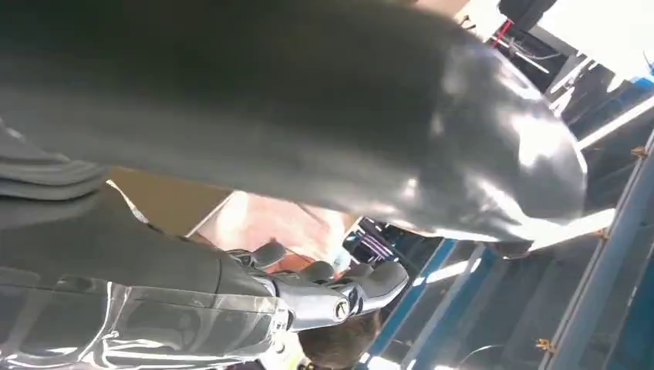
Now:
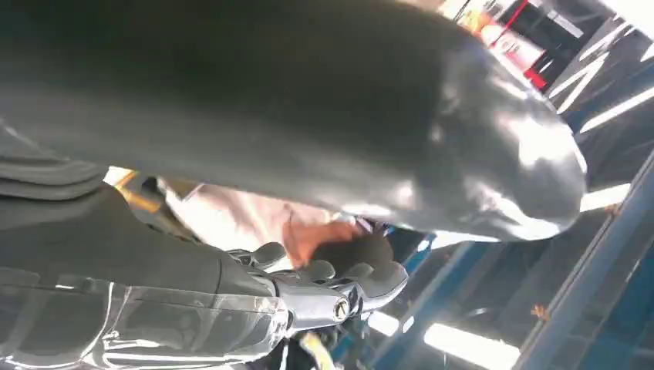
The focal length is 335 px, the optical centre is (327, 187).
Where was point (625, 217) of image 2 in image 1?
[616, 242]
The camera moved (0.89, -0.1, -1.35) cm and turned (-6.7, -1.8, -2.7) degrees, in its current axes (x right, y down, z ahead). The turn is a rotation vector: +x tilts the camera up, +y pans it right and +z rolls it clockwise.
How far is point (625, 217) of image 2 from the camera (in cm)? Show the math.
Match in image 1: (616, 242)
Lens distortion: small
Without the rotation = (616, 242) rotated by (6.7, 1.8, 2.7) degrees = (628, 217)
Disparity in x = 628 - 625 = 3 px, too small to triangulate
Estimated depth ≈ 224.7 cm
